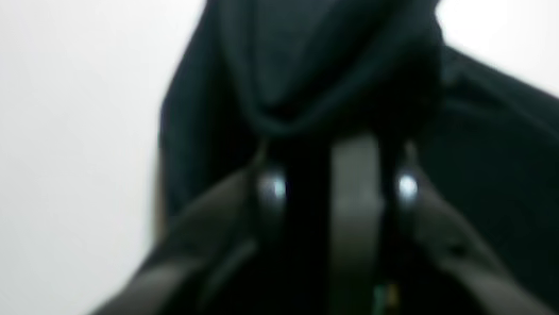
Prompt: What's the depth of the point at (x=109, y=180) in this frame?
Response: 7.9 inches.

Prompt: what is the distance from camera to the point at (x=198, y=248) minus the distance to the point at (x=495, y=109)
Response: -4.0 inches.

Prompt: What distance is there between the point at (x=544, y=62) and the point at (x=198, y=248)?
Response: 6.8 inches.

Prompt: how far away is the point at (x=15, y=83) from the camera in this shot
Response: 8.2 inches.

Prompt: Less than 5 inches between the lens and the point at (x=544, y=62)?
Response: No.

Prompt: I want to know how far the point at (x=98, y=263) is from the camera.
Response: 7.7 inches.

